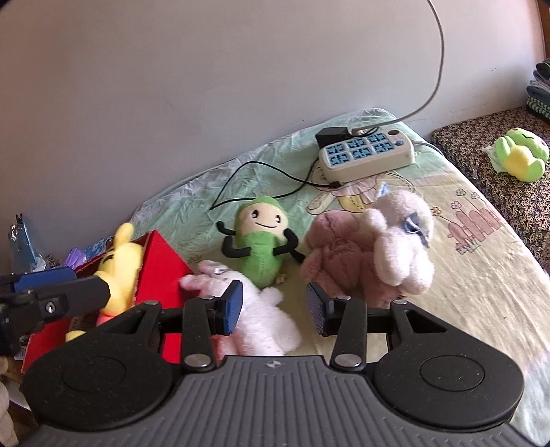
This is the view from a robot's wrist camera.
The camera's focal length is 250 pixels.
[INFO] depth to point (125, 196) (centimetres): 70.1
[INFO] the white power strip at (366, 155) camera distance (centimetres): 40.2
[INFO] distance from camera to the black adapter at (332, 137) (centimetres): 48.6
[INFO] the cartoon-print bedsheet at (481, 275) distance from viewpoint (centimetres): 21.7
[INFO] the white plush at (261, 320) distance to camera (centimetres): 25.0
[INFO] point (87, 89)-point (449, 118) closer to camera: point (87, 89)
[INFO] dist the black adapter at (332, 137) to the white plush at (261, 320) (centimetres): 38.3
